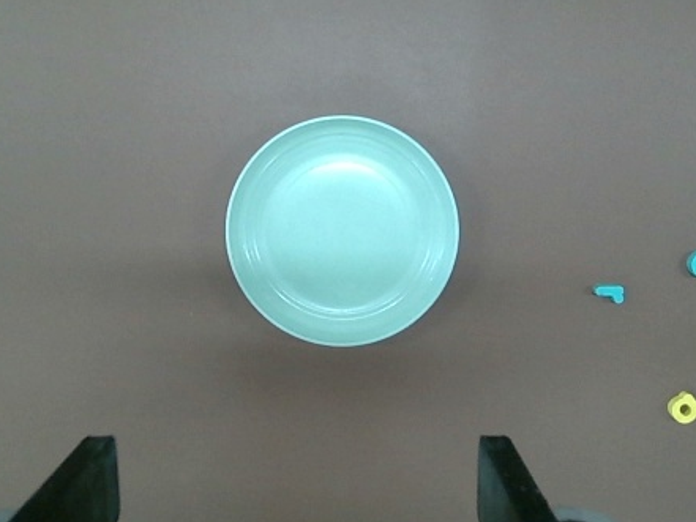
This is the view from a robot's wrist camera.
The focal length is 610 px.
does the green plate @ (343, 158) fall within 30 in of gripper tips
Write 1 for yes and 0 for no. 1
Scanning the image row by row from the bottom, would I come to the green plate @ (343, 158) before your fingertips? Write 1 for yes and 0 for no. 0
